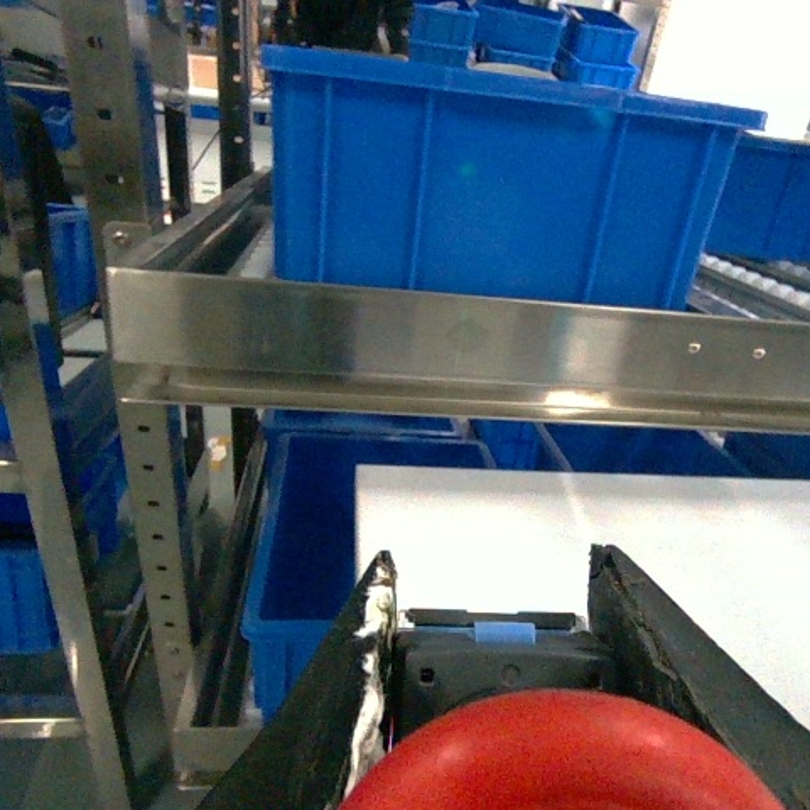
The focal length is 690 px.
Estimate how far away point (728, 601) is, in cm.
52.9
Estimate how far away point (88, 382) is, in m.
0.77
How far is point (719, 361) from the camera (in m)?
0.55
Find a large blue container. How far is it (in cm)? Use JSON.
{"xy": [535, 189], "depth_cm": 48.0}
